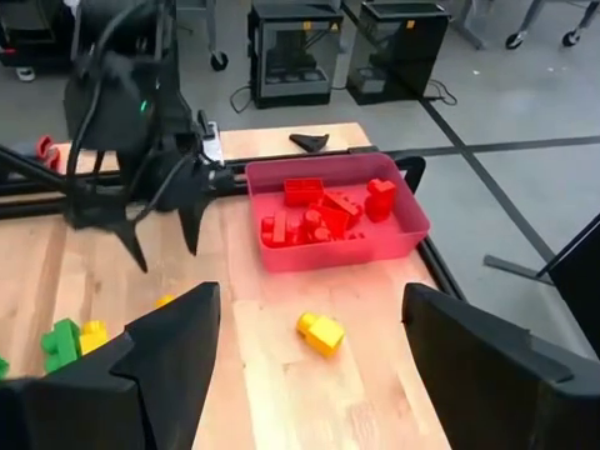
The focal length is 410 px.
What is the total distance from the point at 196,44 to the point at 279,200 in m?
2.822

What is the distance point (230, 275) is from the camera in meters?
0.589

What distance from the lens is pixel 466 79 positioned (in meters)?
3.032

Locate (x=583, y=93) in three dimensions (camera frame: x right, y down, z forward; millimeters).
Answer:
(2063, -963, 3046)

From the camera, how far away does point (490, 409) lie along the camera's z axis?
0.236ft

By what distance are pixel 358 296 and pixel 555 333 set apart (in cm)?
139.5

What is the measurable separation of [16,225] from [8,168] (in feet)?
0.331

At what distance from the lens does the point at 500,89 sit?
2968 millimetres

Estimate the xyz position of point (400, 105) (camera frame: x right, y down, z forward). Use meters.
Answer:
(0.654, -0.781, 2.681)

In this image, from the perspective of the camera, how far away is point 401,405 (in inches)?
19.28

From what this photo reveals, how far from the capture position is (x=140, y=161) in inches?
15.00

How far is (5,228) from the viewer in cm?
60.1

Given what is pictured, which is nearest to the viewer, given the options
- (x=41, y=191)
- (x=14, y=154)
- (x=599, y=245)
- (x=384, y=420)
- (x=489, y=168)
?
(x=384, y=420)

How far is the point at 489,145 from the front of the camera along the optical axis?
245.1 cm

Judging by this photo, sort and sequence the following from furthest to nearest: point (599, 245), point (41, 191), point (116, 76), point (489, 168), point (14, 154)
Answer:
1. point (489, 168)
2. point (599, 245)
3. point (41, 191)
4. point (14, 154)
5. point (116, 76)

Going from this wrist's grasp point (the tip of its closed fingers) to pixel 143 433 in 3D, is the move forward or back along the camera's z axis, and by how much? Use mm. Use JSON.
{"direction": "back", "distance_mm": 52}

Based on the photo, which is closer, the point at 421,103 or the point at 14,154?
the point at 14,154

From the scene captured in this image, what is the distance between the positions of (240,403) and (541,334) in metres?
1.519

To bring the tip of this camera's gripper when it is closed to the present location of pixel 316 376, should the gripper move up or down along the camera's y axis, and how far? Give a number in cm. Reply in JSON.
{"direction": "down", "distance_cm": 16.9}

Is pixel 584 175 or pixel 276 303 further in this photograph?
pixel 584 175

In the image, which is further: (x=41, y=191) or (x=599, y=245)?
(x=599, y=245)

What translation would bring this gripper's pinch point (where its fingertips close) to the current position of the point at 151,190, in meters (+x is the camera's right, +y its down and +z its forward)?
(-0.154, -0.054, 0.291)

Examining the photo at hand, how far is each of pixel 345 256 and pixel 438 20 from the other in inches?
91.79

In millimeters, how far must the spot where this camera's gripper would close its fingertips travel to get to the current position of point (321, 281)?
494

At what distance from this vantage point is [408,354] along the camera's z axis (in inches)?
21.11

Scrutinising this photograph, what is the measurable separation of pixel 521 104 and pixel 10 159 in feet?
10.108

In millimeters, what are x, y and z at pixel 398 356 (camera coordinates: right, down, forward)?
(127, 172, 532)
